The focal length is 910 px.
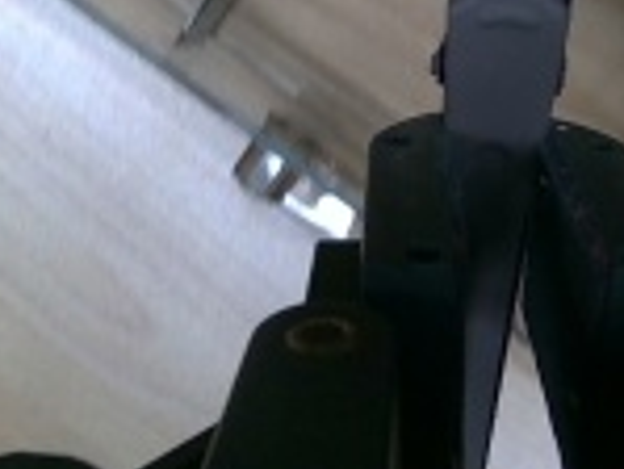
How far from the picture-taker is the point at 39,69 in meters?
0.170

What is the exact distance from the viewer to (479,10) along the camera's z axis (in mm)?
82

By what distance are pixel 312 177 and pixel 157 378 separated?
0.059 metres

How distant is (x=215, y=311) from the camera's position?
0.178 m

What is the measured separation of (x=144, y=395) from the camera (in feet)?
0.608

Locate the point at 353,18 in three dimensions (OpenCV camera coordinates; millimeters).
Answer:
(8, -38, 159)

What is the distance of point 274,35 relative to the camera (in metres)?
0.162

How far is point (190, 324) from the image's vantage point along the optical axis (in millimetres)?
180

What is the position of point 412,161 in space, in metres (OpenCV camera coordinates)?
(0.010, -0.007, 0.089)

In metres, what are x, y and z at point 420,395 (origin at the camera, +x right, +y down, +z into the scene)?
(0.009, 0.013, 0.077)

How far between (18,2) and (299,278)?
0.071m

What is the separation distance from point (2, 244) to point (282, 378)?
127mm

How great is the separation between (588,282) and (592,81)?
9.0 cm

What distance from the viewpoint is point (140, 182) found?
0.569ft

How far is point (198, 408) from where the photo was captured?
0.606 feet

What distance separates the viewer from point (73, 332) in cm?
18.4
